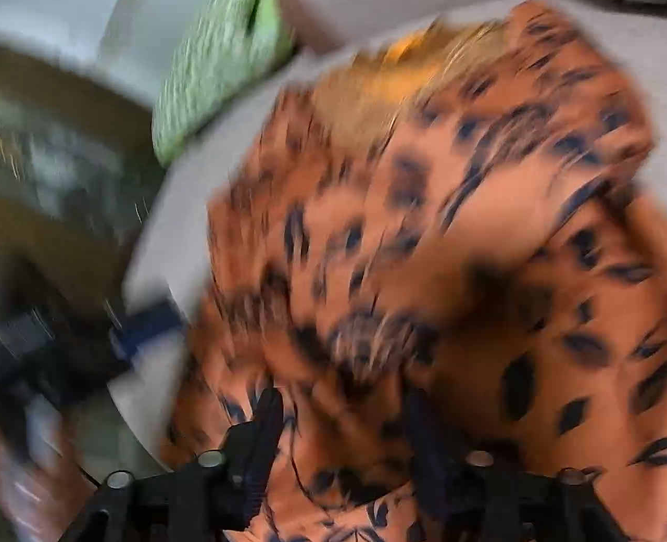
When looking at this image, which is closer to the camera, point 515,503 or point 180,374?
point 515,503

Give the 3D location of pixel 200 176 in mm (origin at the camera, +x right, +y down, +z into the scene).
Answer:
(-248, -183, 556)

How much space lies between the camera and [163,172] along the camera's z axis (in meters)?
1.13

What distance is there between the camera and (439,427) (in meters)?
0.08

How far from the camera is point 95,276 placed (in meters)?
0.93

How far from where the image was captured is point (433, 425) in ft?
0.28

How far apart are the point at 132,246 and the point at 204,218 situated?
842mm

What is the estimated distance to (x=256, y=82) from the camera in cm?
57.7

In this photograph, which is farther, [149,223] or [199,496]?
[149,223]

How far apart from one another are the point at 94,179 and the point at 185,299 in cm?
99.4

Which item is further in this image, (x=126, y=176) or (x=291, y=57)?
(x=126, y=176)

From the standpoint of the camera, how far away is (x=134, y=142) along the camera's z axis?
1.04 metres

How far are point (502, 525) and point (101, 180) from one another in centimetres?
135.4

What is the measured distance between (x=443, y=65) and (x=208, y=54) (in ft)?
1.69

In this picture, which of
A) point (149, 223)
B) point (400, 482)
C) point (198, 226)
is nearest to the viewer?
point (400, 482)

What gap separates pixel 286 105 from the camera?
14.31 inches

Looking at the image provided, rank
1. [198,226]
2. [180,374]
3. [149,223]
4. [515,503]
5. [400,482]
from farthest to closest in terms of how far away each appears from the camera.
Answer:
[149,223], [198,226], [180,374], [400,482], [515,503]

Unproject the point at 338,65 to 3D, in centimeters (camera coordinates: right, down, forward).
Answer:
(0.7, -31.2, 41.6)

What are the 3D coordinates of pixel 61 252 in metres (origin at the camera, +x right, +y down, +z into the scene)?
(-0.948, -0.101, 0.832)

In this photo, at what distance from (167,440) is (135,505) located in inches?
11.28

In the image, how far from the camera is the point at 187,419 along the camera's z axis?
0.26 meters

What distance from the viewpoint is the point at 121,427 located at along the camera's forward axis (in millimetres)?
920

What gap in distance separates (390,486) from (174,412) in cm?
25.1
